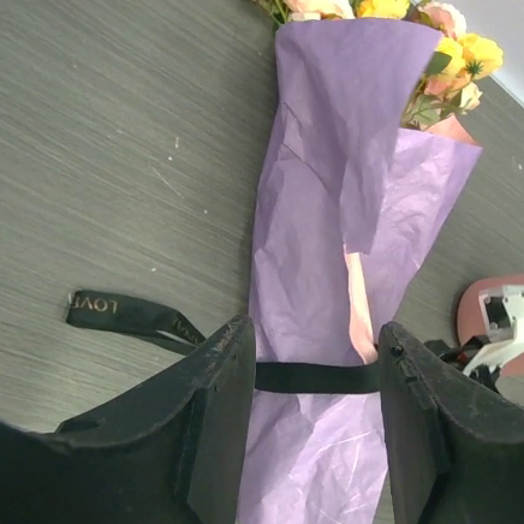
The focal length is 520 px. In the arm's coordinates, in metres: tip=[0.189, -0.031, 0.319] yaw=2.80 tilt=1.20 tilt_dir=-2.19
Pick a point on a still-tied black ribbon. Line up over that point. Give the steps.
Still-tied black ribbon: at (101, 310)
Going straight down, the gripper lands at: (85, 366)
Offset right in the image ~ 0.004 m
Offset up in the image ~ 0.042 m
Image right, in the arm's axes = (cos(yaw), sin(yaw)) = (cos(2.80), sin(2.80)) = (-0.942, 0.335)
Image up, in the arm's axes = (-sin(yaw), cos(yaw)) = (-0.335, -0.942)
Move = offset right * image right + offset up * image up = 0.004 * (-0.942, 0.335) + 0.042 * (-0.335, -0.942) = (-0.018, -0.038) m
Goal = tip + move = (0.189, -0.031) + (-0.018, -0.038) = (0.171, -0.069) m
Distance to move = sqrt((-0.018)**2 + (-0.038)**2) = 0.042 m
Lined up to begin with (within 0.02 m)? 0.042 >= 0.02, so no
